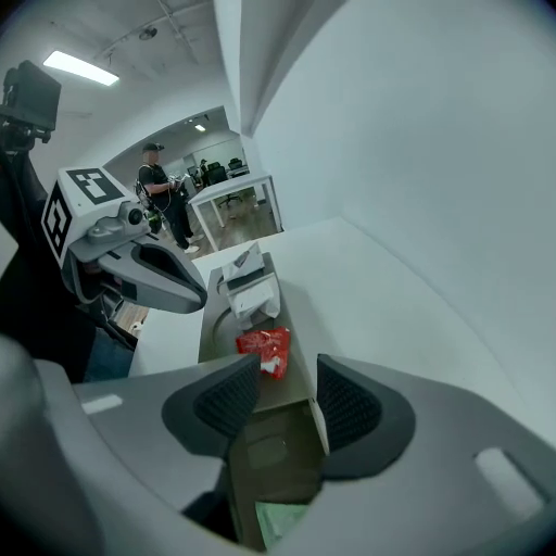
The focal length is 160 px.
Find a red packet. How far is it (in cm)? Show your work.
Location: (265, 350)
Opposite edges: (262, 330), (262, 373)
Apparent size = 373 - 330 = 43 px
Physical size: about 4.3 cm
Distance from the camera = focal length * physical size / apparent size = 160 * 4.3 / 43 = 16.0 cm
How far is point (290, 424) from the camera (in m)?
0.148
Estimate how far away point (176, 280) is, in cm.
13.5
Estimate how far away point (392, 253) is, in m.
0.336
